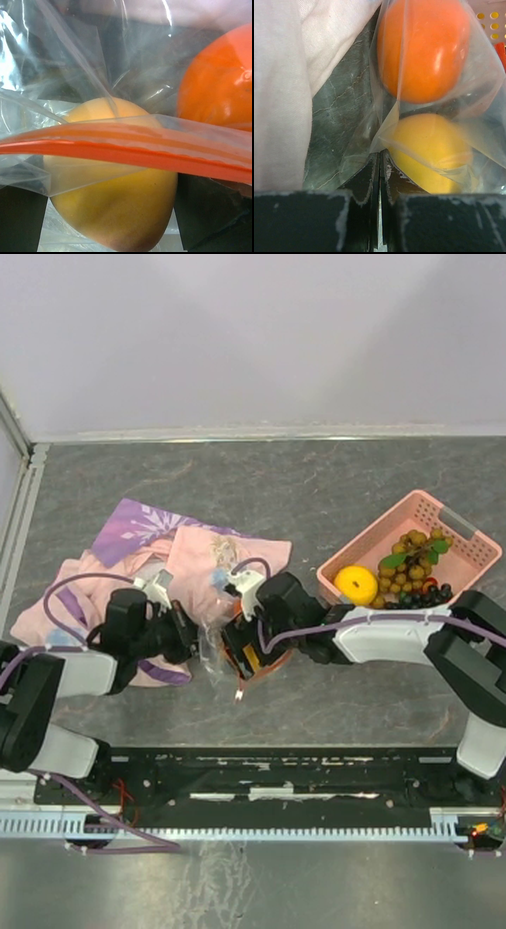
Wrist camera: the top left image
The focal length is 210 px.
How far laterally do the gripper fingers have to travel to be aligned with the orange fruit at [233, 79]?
8.1cm to the right

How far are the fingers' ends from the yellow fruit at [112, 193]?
about 5.3cm

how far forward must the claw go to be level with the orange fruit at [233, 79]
about 2.6cm

